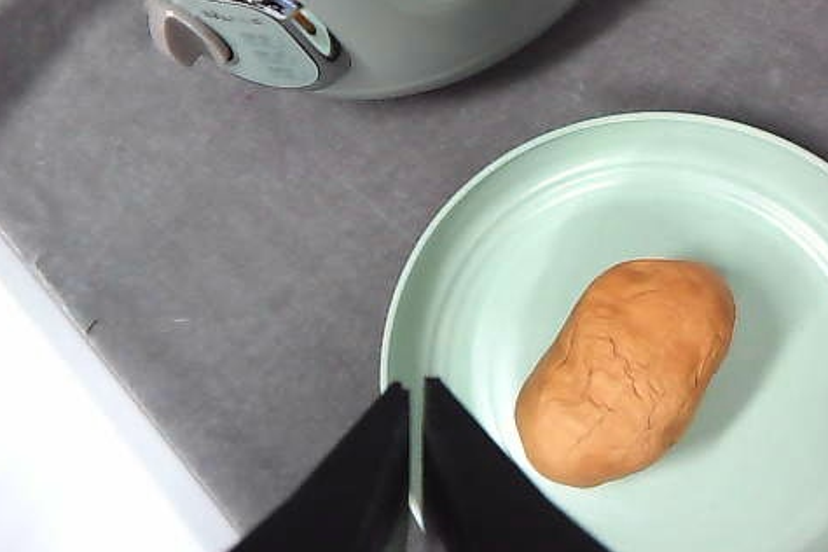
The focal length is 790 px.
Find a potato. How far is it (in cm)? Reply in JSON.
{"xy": [610, 399], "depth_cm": 25.8}
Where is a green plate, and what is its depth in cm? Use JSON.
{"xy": [795, 503], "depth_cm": 27.7}
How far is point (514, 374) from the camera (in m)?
0.32
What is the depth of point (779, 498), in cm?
27.9
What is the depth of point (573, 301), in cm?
32.3
